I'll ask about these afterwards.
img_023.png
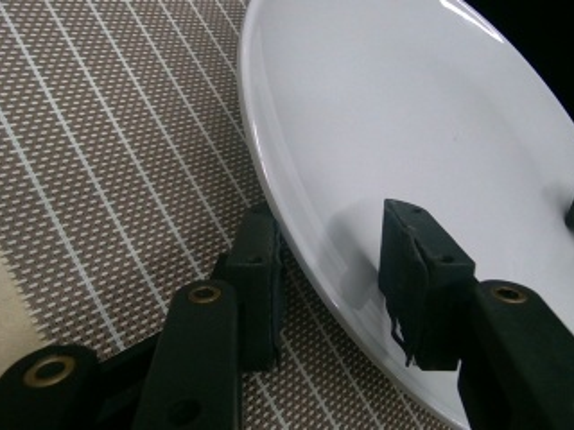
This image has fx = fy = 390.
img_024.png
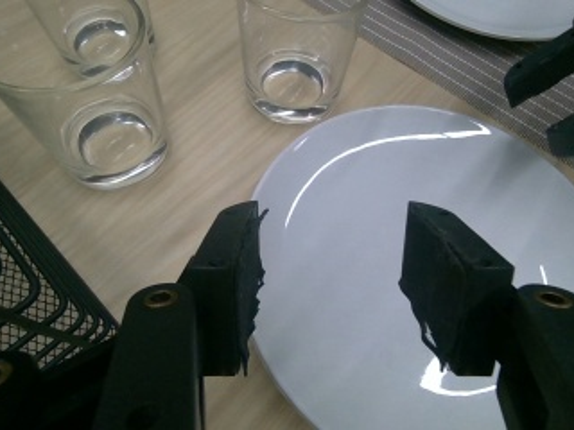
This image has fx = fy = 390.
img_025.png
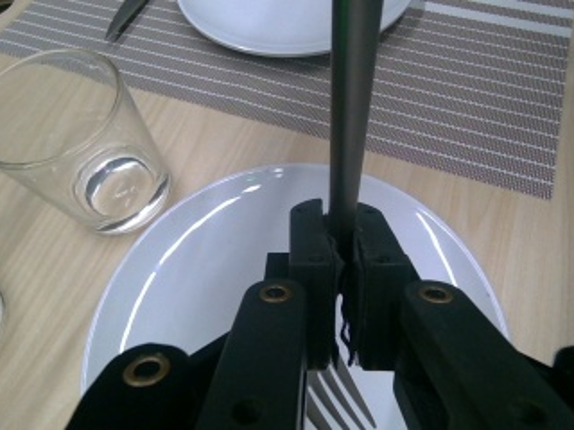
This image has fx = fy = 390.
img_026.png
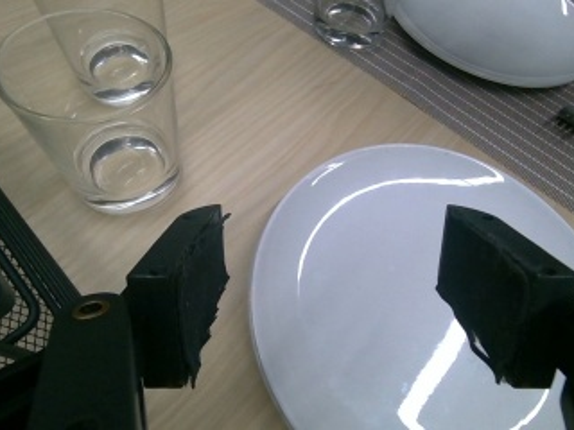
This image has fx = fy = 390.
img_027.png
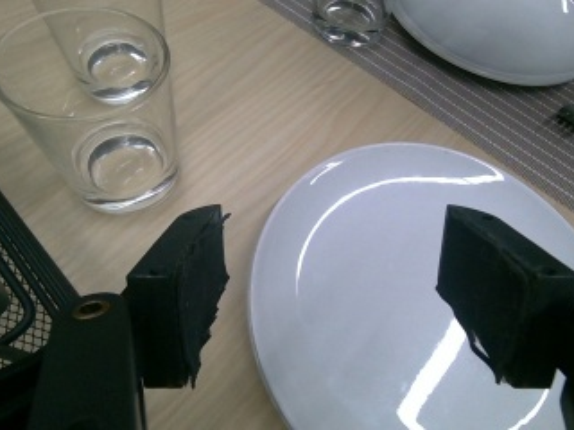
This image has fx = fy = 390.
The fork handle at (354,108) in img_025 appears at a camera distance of 0.068 meters.
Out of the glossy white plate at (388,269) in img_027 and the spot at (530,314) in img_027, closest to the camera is the spot at (530,314) in img_027.
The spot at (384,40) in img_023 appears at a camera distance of 0.169 meters.
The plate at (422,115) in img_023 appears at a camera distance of 0.168 meters.
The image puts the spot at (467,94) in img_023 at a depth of 0.188 meters.
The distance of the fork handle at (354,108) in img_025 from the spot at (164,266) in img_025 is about 0.177 meters.
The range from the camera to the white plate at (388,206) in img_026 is 0.245 meters.
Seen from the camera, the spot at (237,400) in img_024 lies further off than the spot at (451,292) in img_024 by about 0.108 meters.
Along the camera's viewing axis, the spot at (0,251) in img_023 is 0.091 meters out.
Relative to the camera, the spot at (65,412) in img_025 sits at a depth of 0.204 meters.
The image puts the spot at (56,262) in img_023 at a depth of 0.095 meters.
